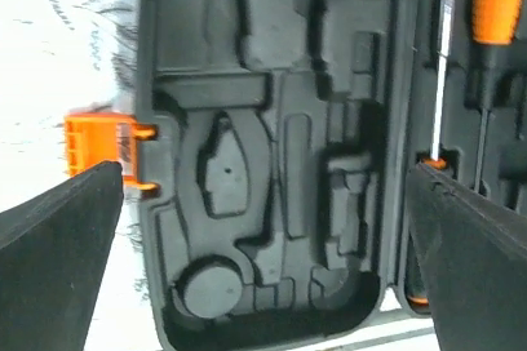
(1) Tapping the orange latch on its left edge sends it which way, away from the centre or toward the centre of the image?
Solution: toward the centre
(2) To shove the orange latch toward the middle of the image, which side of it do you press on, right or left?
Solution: left
